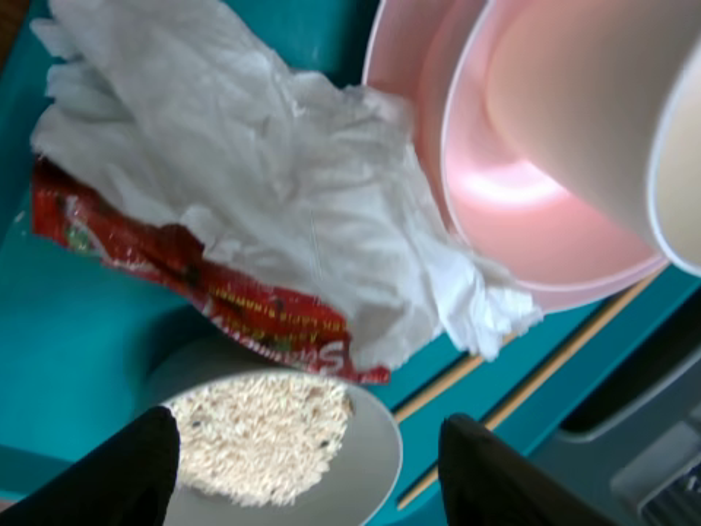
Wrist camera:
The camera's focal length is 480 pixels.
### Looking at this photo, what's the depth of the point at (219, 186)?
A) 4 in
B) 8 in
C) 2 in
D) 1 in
A) 4 in

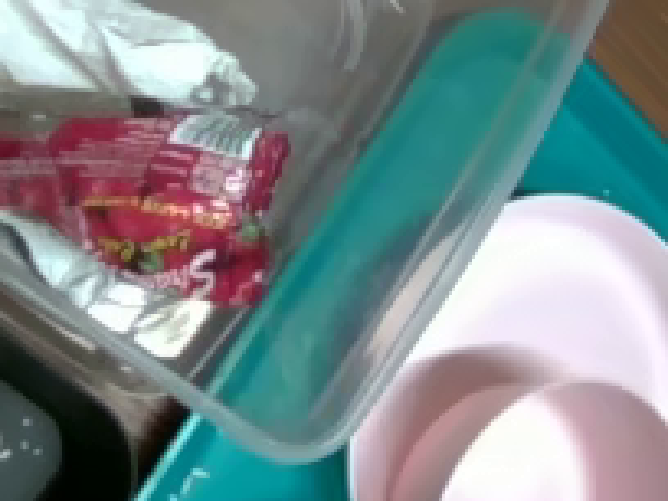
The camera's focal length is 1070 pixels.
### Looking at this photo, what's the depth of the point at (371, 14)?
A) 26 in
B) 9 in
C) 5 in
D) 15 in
D) 15 in

